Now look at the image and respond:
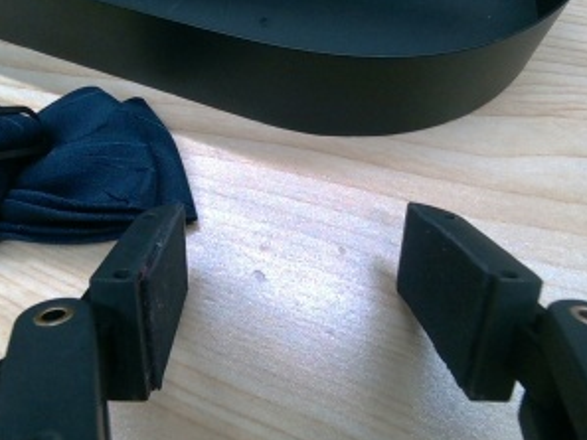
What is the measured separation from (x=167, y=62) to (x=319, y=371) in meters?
0.097

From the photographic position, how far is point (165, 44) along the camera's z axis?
119 millimetres

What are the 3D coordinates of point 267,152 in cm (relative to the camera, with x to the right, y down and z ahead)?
(-0.8, -2.0, 13.0)

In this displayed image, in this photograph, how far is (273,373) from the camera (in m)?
0.099

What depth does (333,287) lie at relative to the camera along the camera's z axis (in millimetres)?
110

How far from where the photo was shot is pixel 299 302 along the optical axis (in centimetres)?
10.8

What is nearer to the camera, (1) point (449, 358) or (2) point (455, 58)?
(1) point (449, 358)

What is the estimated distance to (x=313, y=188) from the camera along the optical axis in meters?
0.125

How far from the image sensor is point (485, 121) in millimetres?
142

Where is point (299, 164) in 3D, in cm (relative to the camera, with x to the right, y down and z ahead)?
(0.2, -1.6, 12.9)

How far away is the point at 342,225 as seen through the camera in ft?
0.392

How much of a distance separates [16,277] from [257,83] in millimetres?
82

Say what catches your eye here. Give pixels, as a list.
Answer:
- bow tie (40, 172)

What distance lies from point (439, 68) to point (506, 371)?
0.076 m

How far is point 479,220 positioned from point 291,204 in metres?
0.052

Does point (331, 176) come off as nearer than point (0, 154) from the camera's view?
No

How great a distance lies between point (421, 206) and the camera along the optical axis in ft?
0.307
